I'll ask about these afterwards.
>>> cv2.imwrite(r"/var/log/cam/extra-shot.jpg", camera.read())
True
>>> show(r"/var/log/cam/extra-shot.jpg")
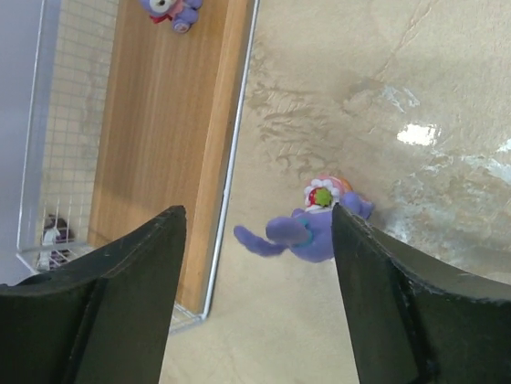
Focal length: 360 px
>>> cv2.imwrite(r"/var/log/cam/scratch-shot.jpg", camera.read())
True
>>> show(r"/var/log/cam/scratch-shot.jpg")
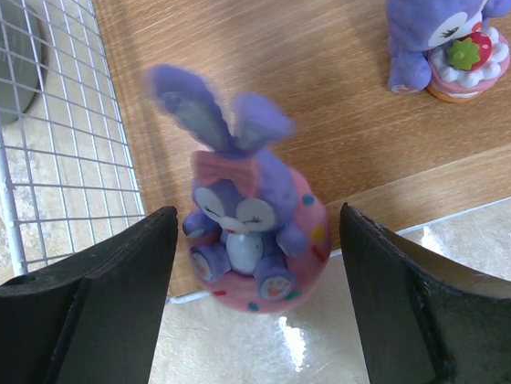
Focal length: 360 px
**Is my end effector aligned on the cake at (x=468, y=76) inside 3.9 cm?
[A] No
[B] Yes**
A

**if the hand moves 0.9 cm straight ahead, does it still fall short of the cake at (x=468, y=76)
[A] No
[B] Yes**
B

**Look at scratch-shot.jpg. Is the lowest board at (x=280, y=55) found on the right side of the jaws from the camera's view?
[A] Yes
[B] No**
A

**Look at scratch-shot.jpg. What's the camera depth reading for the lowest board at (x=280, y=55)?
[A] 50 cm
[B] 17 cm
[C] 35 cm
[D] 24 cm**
B

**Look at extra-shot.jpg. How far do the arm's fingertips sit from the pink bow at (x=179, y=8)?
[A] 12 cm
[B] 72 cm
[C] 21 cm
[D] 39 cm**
C

